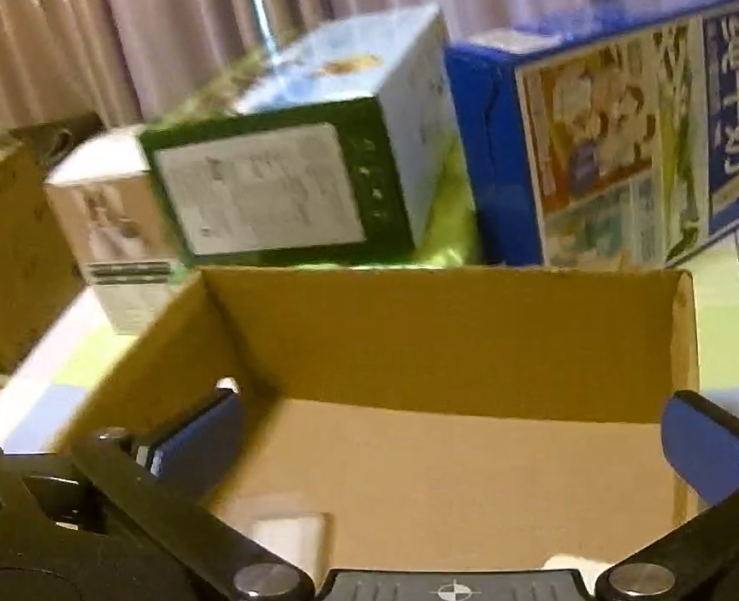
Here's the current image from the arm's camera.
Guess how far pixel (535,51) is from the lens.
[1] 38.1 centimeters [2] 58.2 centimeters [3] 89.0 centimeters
[1] 38.1 centimeters
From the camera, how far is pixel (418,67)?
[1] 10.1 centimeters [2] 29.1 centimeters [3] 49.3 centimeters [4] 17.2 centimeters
[3] 49.3 centimeters
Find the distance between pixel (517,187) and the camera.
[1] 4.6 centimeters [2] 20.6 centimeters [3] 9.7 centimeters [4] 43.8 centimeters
[4] 43.8 centimeters
